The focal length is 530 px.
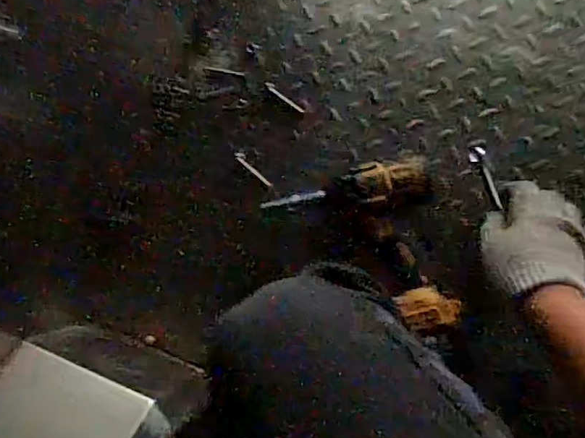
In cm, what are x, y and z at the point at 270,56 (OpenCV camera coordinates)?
(-2.8, -20.7, 66.9)

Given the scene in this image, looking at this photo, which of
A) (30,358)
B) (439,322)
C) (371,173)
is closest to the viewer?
(30,358)

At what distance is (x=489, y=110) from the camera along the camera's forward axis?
63.2cm

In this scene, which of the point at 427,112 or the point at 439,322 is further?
the point at 427,112

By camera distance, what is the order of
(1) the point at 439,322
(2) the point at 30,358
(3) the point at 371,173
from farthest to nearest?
(3) the point at 371,173
(1) the point at 439,322
(2) the point at 30,358

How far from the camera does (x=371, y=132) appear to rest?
0.645 meters

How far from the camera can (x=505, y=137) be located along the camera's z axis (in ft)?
2.056

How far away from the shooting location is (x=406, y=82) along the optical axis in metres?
0.649

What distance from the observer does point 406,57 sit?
0.653m

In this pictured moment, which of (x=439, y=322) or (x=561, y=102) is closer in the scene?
(x=439, y=322)

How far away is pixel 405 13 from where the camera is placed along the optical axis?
0.656 m

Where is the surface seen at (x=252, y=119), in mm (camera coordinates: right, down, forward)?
(-50, -124, 658)

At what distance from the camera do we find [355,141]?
0.645 metres

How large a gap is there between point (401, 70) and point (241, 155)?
0.734ft

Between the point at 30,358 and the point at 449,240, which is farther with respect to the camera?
the point at 449,240

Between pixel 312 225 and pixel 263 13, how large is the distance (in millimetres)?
280

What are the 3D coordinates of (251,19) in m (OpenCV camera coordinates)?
(-0.052, -0.252, 0.668)

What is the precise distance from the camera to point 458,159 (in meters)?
0.625

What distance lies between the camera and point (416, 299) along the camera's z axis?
566 mm

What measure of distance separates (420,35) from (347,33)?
9.0 centimetres

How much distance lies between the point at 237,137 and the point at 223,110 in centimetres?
4.0

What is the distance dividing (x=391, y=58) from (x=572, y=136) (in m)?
0.234

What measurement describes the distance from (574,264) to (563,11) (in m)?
0.324
